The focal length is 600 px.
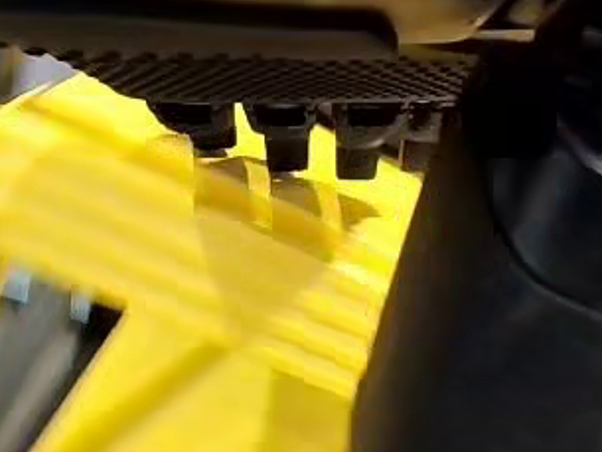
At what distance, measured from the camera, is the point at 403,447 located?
0.261 ft

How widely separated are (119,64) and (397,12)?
38 mm

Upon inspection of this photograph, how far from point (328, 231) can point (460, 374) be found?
11.1cm

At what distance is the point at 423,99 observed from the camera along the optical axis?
0.087 meters

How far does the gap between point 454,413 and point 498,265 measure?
0.021 meters

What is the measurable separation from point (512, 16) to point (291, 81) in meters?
0.032

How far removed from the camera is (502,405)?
6.9cm

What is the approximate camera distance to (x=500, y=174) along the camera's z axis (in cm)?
6.1

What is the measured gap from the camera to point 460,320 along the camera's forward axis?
6.8 cm

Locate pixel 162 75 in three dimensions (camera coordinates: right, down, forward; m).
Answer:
(-0.019, -0.020, 0.082)

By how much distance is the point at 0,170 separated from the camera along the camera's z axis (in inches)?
7.55

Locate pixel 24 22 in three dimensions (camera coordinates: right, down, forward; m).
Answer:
(-0.029, -0.021, 0.063)

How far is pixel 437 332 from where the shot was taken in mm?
71

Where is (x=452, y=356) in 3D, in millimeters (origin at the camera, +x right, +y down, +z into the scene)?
(18, 15, 70)

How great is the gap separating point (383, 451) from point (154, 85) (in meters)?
0.061

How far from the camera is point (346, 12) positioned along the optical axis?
60 mm

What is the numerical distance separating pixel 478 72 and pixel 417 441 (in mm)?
47

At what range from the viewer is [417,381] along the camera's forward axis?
0.246 feet
